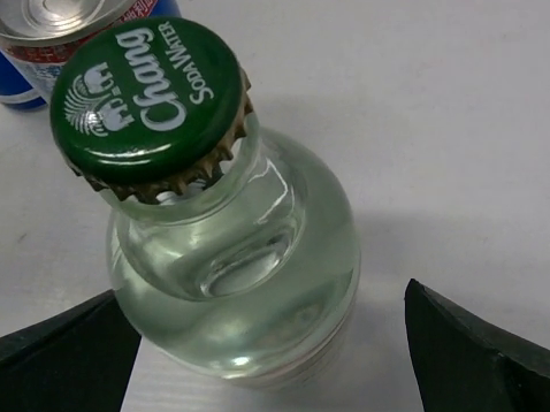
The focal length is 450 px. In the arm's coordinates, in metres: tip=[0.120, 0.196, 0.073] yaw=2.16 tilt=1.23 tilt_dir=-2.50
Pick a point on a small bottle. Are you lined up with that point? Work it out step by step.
Small bottle: pixel (233, 248)
Where the gripper would land, going straight down: (274, 295)
Offset right in the image ~ 0.006 m (as if seen from straight overhead; perspective puts the point's pixel left of the landing spot)
Offset up in the image ~ -0.009 m (as if seen from straight overhead; perspective puts the point's pixel above the landing spot)
Image right, in the arm's axes = (cos(yaw), sin(yaw)) = (cos(2.16), sin(2.16)) = (-0.556, 0.831)
Image up, in the arm's axes = (-sin(yaw), cos(yaw)) = (-0.831, -0.556)
Move = offset right * image right + offset up * image up = 0.006 * (-0.556, 0.831) + (-0.009) * (-0.831, -0.556) = (0.004, 0.010) m
Target = tip + move = (0.120, 0.196) + (0.004, 0.010) = (0.124, 0.206) m
Length of the move = sqrt(0.004**2 + 0.010**2) = 0.011 m
Lined up (within 0.02 m)? 0.011 < 0.02, so yes
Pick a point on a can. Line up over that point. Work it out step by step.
Can: pixel (41, 10)
Where the gripper would land, going straight down: (274, 295)
Offset right in the image ~ -0.052 m
Offset up in the image ~ 0.063 m
Image right, in the arm's axes = (cos(yaw), sin(yaw)) = (cos(2.16), sin(2.16)) = (-0.556, 0.831)
Image up, in the arm's axes = (-sin(yaw), cos(yaw)) = (-0.831, -0.556)
Move = offset right * image right + offset up * image up = -0.052 * (-0.556, 0.831) + 0.063 * (-0.831, -0.556) = (-0.023, -0.078) m
Target = tip + move = (0.120, 0.196) + (-0.023, -0.078) = (0.097, 0.118) m
Length of the move = sqrt((-0.023)**2 + (-0.078)**2) = 0.081 m
Already lined up (within 0.02 m)? 0.081 >= 0.02, so no
